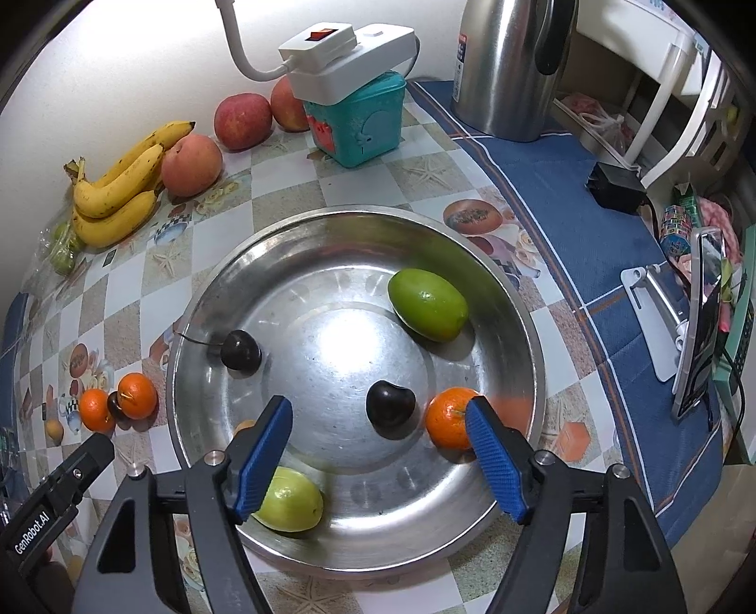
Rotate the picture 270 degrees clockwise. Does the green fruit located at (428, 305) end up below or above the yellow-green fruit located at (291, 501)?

above

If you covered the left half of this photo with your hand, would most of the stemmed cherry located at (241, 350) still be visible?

no

